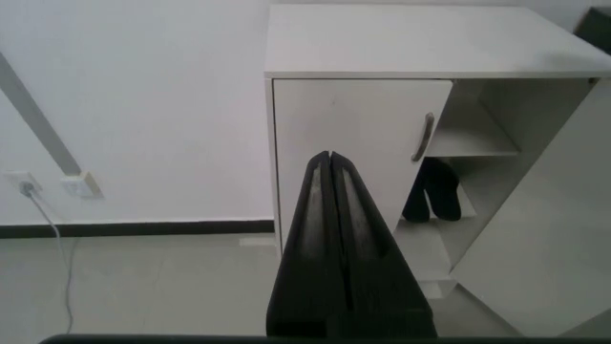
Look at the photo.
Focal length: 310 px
| the open door @ (545, 229) → the spot at (404, 194) length (cm) | 30.2 |
| the spot at (610, 251) depth estimate (cm) | 54.7 |
| nearest to cam (the open door @ (545, 229)|the spot at (28, 259)) | open door @ (545, 229) |
| the spot at (546, 138) depth value (cm) | 56.4 |
| distance from camera to the spot at (166, 269) (cm) | 102.9 |
| closer to viewer the spot at (404, 194) vs the spot at (158, 106) | spot at (404, 194) |
